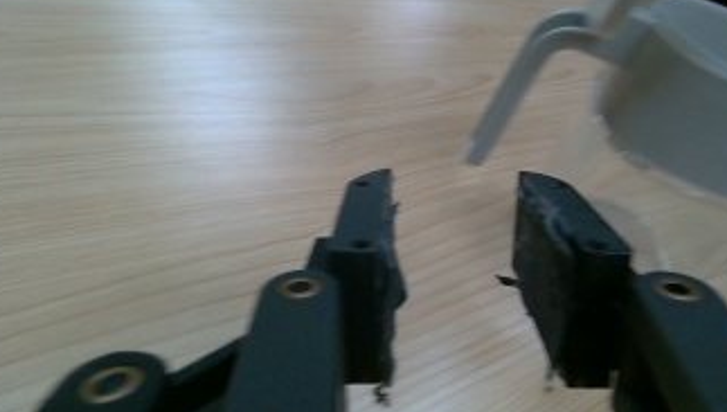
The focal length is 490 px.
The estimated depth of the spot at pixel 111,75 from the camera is 9.2 inches.
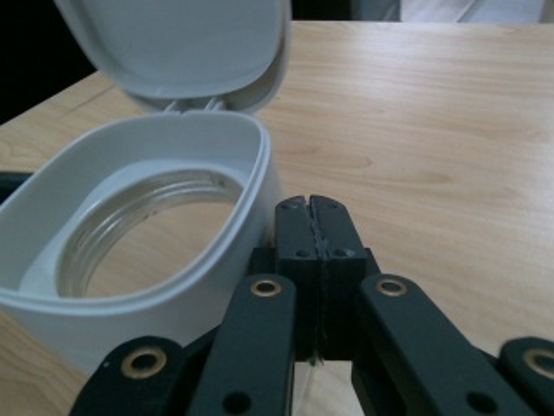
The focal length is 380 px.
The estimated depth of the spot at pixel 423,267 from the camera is 7.2 inches.
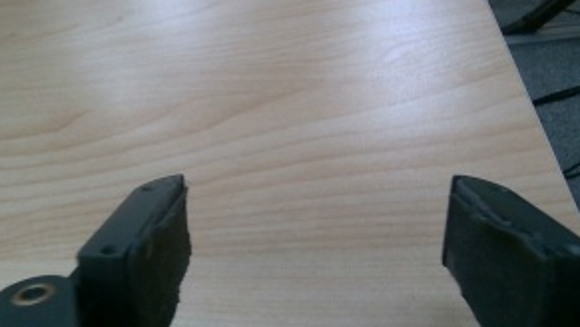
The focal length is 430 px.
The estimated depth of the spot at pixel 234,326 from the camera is 5.0 inches.
